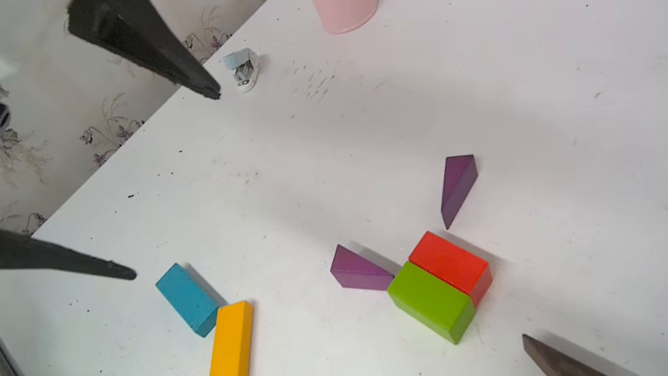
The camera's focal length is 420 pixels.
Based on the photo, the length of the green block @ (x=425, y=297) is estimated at 6.5 cm.
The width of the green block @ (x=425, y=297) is 3.3 cm.
